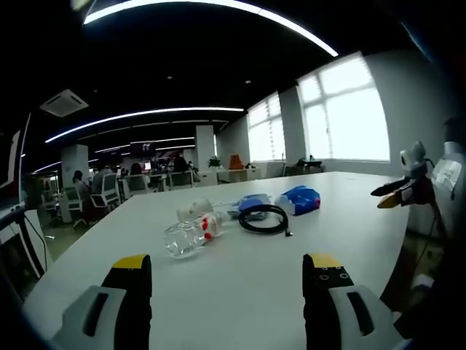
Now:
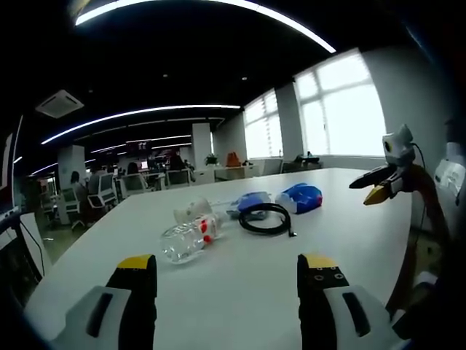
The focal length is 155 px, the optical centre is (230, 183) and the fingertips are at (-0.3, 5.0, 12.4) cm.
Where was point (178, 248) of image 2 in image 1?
[181, 243]
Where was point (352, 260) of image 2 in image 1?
[347, 259]
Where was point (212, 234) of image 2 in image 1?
[213, 232]
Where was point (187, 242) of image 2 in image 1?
[189, 238]
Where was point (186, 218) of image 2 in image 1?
[188, 217]
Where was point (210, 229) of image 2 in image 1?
[211, 227]
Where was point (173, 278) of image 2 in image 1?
[174, 273]
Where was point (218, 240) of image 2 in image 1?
[218, 238]
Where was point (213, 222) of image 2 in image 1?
[214, 221]
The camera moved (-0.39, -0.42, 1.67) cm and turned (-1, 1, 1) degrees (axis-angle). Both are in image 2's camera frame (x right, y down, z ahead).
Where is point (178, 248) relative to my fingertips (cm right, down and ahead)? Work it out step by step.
Same point in image 1: (181, 243)
Lens distortion: small
With the camera's turn undone = (181, 243) rotated by (1, -1, -1) degrees = (179, 241)
Shift in y = 241 - 248 = -7 px, too small to triangulate
Estimated depth ≈ 23.1 cm
Right of the camera ≈ -8.7 cm
Down from the camera ≈ 10.8 cm
From the fingertips = (right, down, depth) - fingertips = (-8.7, 10.8, 23.1) - (-0.3, 5.0, 12.4) = (-8.4, 5.8, 10.7) cm
If I closed now, would that point be between the fingertips? no
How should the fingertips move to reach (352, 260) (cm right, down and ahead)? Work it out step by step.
Same point in image 1: (347, 259)
Lens distortion: too large to triangulate
Estimated depth ≈ 16.4 cm
Right of the camera ≈ 19.4 cm
Down from the camera ≈ 12.3 cm
From the fingertips = (right, down, depth) - fingertips = (19.4, 12.3, 16.4) - (-0.3, 5.0, 12.4) = (19.7, 7.3, 4.0) cm
If I closed now, would that point be between the fingertips? no
